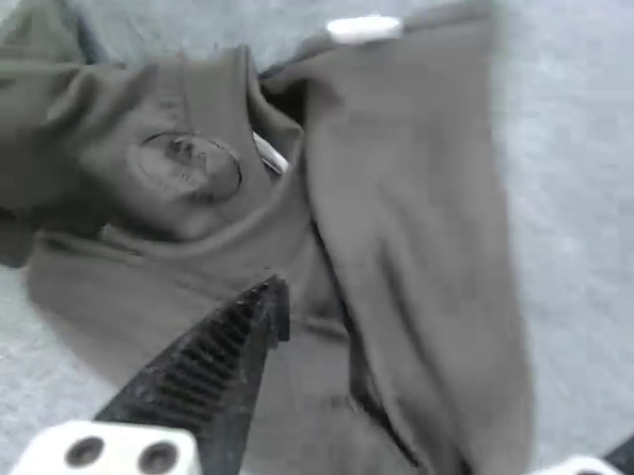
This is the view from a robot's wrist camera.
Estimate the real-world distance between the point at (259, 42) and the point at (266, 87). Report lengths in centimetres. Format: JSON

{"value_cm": 1.5}

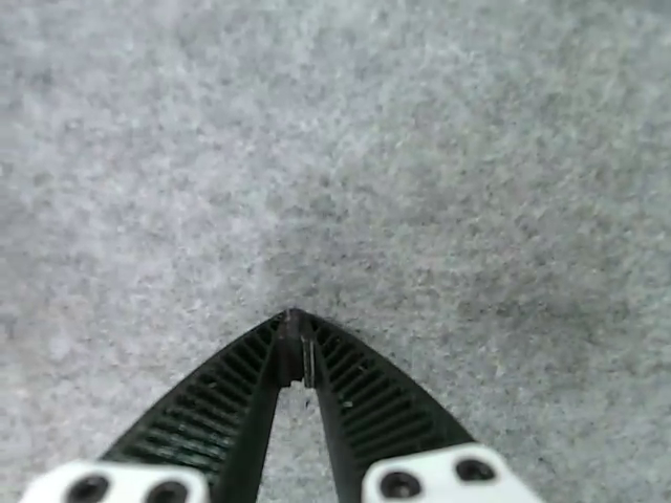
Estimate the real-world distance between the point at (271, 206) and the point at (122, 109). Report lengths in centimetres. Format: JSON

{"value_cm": 3.8}

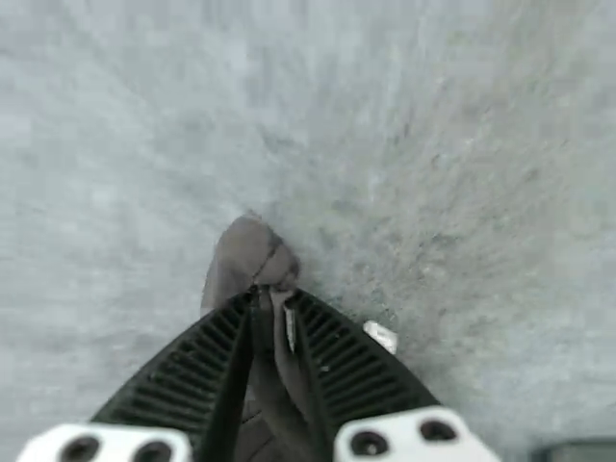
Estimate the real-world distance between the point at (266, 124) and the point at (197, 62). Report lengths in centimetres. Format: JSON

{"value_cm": 2.5}

